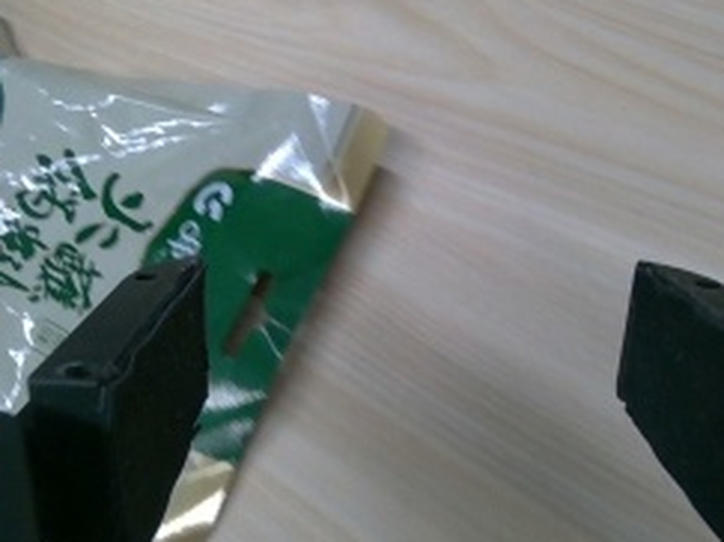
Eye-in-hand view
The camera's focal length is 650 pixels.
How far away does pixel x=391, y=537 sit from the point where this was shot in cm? 16
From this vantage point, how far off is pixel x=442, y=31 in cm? 20
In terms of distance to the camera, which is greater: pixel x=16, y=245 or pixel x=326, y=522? pixel x=16, y=245
